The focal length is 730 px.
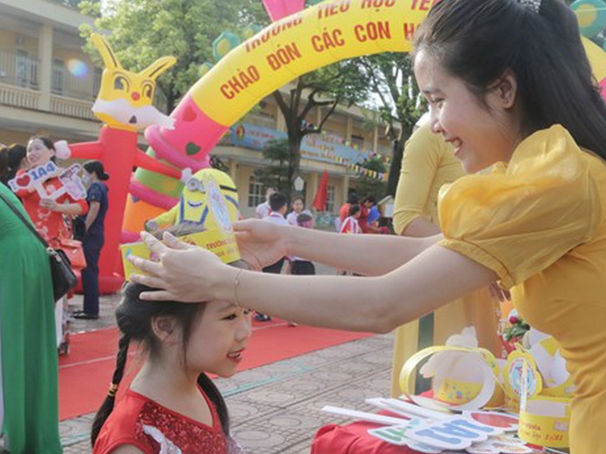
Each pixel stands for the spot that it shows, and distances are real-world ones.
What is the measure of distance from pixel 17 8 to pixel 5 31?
2.15 m

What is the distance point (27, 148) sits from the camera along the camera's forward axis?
5.31 meters

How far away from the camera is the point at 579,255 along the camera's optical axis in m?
1.02

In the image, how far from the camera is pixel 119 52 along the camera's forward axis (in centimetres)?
1565

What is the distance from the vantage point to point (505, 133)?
3.63 feet

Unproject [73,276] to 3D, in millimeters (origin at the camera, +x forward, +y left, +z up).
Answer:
(3390, 1045, -225)

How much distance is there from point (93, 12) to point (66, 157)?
40.6 feet

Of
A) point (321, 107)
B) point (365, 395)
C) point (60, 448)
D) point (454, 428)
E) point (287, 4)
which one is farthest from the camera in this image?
point (321, 107)

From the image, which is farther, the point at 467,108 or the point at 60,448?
the point at 60,448

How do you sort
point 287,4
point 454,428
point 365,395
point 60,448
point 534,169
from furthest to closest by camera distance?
point 287,4, point 365,395, point 60,448, point 454,428, point 534,169

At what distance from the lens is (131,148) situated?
844cm

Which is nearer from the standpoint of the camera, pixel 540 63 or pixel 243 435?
pixel 540 63

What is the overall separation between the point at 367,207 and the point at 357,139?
816 inches

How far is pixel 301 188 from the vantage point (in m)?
19.2

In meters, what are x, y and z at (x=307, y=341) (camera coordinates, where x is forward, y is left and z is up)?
(6.30, -0.04, -0.98)

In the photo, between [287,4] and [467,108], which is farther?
[287,4]

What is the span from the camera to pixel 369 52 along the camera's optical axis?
7221mm

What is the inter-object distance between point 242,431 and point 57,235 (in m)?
2.52

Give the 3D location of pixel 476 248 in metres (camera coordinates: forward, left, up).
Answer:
(1.00, -0.24, -0.03)

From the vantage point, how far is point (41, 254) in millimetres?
3261

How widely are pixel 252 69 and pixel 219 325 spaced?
655 centimetres

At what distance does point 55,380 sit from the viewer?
3266 millimetres

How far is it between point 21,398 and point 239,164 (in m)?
22.1
